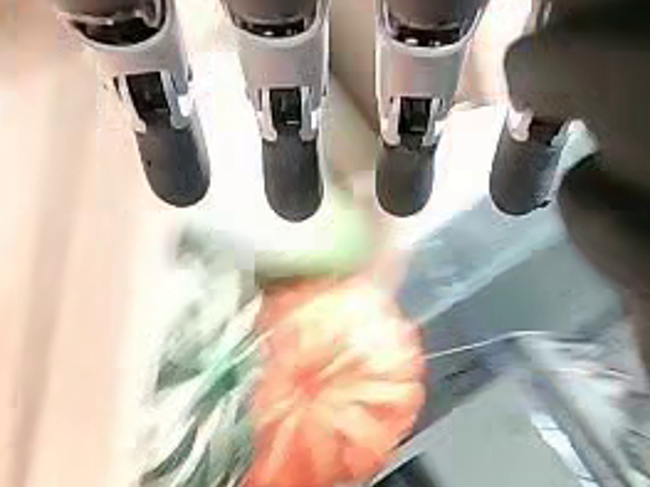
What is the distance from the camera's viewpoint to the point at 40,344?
1.528ft

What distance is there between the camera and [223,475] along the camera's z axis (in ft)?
1.772

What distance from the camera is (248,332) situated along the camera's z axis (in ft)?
1.946

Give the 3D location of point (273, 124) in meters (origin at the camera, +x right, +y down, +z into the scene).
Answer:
(-0.010, -0.022, 0.155)

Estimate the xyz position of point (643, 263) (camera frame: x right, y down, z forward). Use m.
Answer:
(0.024, 0.002, 0.059)

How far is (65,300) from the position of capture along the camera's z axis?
467 mm

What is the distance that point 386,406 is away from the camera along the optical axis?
73.6cm

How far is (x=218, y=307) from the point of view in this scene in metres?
0.556

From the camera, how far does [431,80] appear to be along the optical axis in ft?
0.466

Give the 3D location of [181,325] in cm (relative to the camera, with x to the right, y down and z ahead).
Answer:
(-9.6, 5.6, 51.8)

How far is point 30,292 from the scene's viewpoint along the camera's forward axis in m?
0.476

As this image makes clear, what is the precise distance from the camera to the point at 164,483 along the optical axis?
1.604ft
